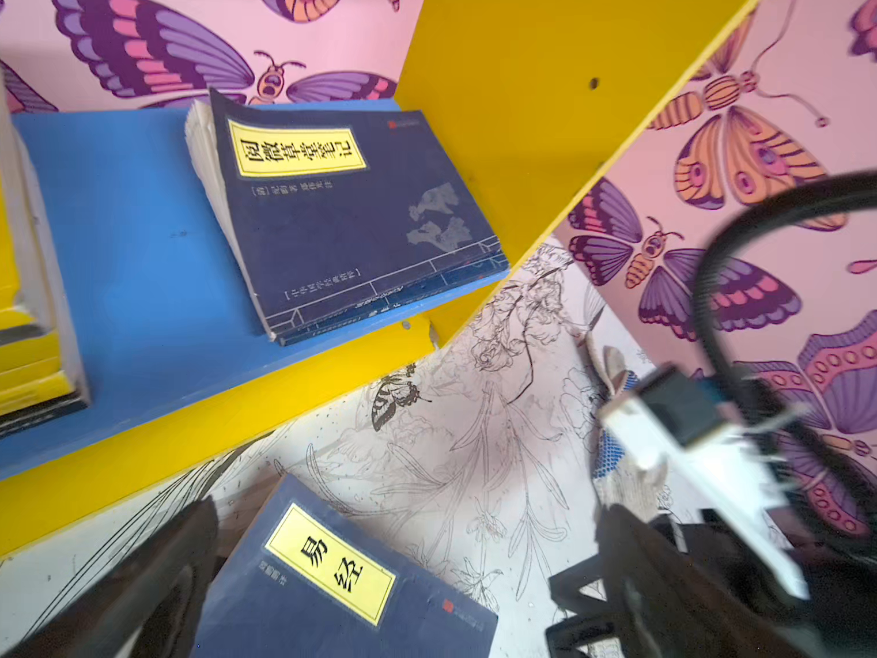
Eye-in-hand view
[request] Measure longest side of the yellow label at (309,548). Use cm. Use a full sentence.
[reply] Lengthwise, the yellow label at (309,548) comes in at around 9.0cm.
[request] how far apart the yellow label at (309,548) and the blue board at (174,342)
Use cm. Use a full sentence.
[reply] The actual distance between the yellow label at (309,548) and the blue board at (174,342) is close to 16.8cm.
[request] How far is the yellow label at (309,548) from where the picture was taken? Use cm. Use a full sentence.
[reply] Relative to the camera, the yellow label at (309,548) sits at a depth of 27.5cm.
